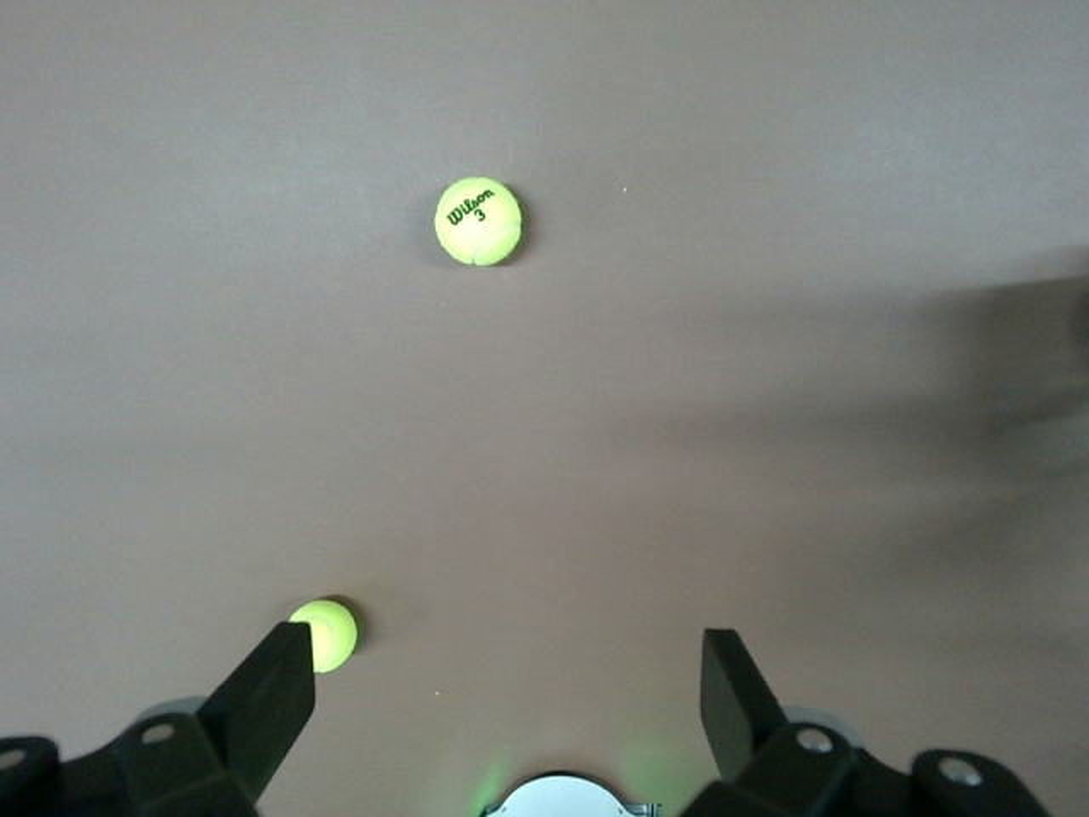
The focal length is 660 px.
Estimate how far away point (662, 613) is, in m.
0.654
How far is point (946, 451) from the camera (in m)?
0.598
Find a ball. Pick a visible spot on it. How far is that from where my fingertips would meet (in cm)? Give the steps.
Where the fingertips would meet: at (508, 665), depth ≈ 16.4 cm
Ball: at (478, 217), depth ≈ 50.9 cm
Forward = object depth - fingertip depth = 50.9 - 16.4 = 34.5 cm
Right of the fingertips ≈ -4.4 cm
Down from the fingertips ≈ -21.6 cm
Distance = √(forward² + right² + down²) = √(34.5² + (-4.4)² + (-21.6)²) = 40.9 cm
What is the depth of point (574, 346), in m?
0.589
